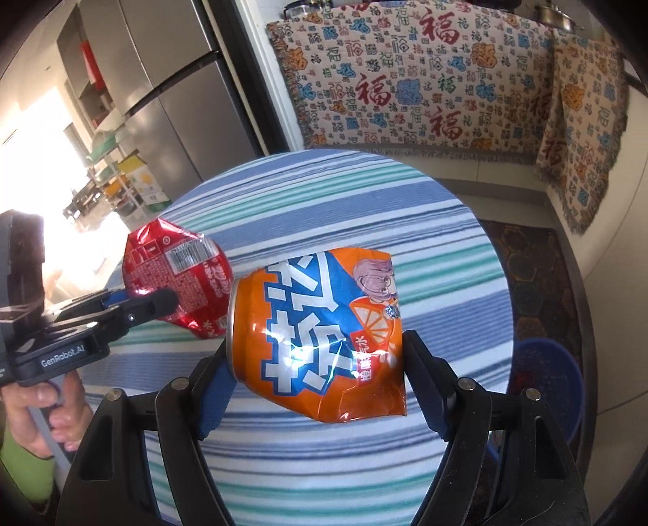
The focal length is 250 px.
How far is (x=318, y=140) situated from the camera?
90.1cm

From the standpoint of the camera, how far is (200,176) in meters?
1.18

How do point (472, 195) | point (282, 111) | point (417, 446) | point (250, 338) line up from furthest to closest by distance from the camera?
1. point (472, 195)
2. point (282, 111)
3. point (417, 446)
4. point (250, 338)

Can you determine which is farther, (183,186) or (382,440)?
(183,186)

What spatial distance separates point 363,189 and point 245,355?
0.33m

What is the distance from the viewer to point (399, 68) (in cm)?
57.4

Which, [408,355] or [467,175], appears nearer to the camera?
[408,355]

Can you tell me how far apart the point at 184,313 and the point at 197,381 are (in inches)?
4.84

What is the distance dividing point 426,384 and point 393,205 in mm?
281

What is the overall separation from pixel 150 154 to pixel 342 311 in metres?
1.60

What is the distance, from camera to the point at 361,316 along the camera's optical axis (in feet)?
0.33

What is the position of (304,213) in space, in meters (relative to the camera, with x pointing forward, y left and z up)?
(0.351, 0.023, 0.077)

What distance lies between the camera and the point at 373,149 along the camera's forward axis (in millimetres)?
869

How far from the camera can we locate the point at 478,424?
0.165ft

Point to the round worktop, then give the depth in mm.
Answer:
(466, 226), 271 mm

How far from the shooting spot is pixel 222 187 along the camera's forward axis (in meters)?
0.48

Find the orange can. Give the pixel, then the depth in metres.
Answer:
(319,331), 0.093 metres

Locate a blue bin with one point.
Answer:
(555, 384)

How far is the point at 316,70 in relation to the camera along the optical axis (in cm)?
65.8

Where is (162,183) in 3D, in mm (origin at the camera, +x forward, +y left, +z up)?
(1315, 1025, 545)
